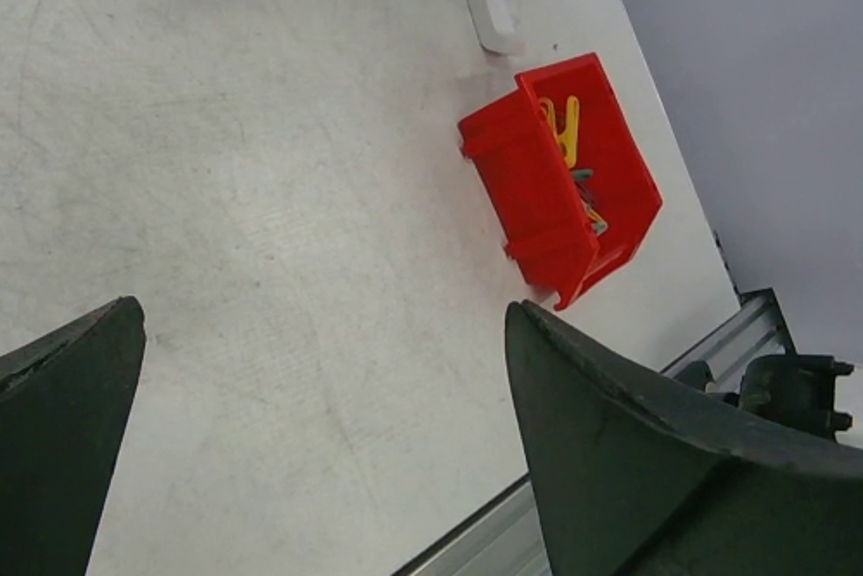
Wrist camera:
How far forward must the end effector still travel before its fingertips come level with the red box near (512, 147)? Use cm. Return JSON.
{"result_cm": 30.1}

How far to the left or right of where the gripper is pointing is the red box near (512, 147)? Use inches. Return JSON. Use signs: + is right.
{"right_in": 4.9}

